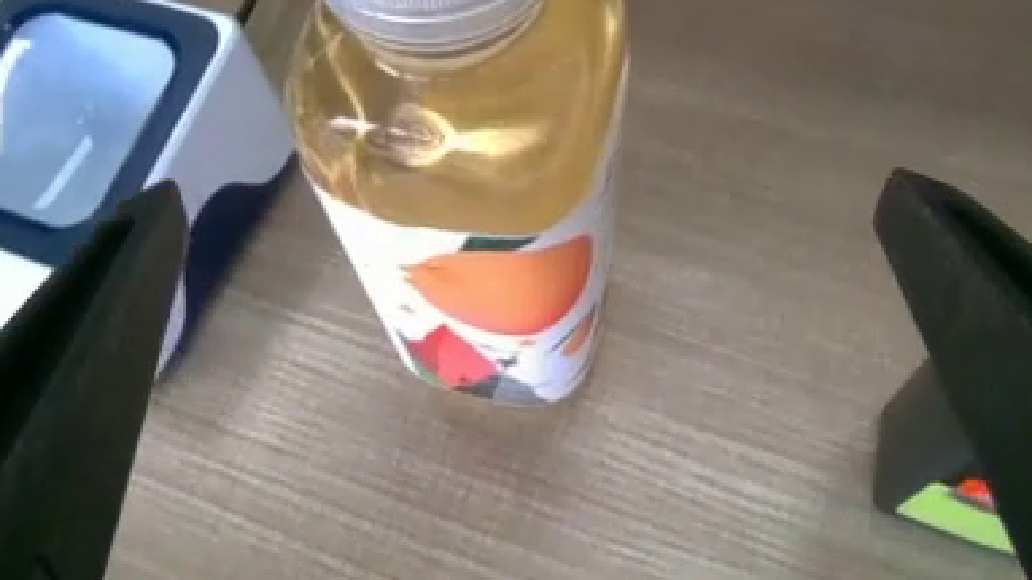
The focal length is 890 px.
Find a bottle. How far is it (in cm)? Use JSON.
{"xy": [456, 74], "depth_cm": 14.3}
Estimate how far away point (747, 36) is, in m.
0.35
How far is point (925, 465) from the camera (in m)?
0.22
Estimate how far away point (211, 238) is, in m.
0.29
